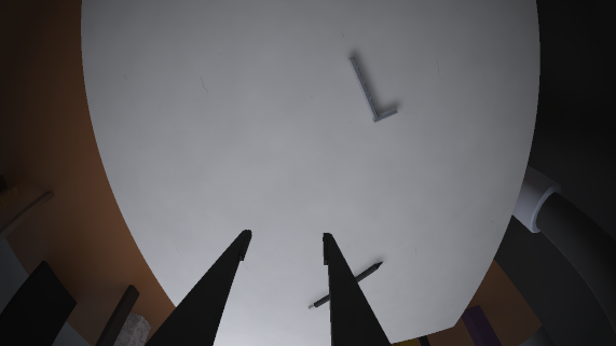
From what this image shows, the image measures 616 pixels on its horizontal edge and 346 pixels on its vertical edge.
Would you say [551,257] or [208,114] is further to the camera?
[551,257]

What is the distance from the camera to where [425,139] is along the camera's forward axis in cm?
20.5

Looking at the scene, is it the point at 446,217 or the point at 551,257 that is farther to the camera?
the point at 551,257

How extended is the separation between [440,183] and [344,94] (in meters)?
0.140

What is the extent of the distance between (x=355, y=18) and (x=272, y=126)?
0.385ft

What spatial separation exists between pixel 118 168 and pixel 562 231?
1.860 ft

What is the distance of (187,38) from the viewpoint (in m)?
0.164

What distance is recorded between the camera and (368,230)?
245 mm

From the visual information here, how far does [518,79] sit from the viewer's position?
0.175m

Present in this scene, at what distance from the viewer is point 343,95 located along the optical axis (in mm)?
189

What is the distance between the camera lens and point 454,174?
0.723ft

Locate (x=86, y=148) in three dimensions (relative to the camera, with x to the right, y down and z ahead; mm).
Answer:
(-1098, -130, 798)

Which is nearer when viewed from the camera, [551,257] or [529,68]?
[529,68]

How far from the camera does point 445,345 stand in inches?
66.06

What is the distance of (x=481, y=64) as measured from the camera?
0.566ft

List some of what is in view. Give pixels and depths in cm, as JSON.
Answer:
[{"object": "hex key", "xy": [368, 96], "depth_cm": 18.5}, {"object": "pen", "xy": [358, 277], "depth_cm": 26.8}]

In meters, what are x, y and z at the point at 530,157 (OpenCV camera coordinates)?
(0.545, -0.041, 0.394)

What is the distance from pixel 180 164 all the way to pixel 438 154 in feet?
0.846
